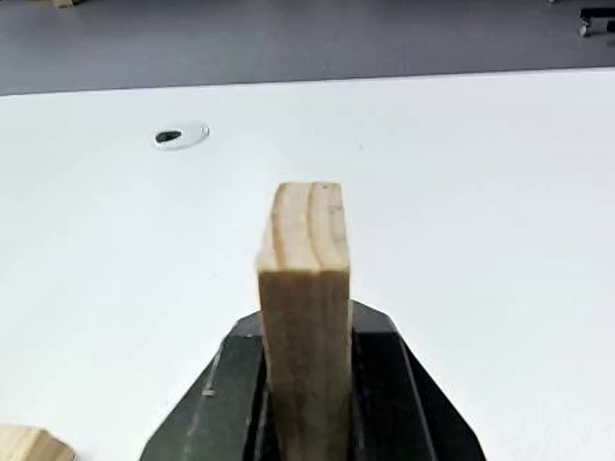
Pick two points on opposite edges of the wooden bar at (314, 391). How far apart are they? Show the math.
Physical span ≈ 1.3 cm
Endpoints: (269, 393), (351, 390)
Span in the image = √((351 - 269)² + (393 - 390)²) = 82 px
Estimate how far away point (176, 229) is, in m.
0.324
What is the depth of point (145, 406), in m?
0.215
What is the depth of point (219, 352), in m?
0.074
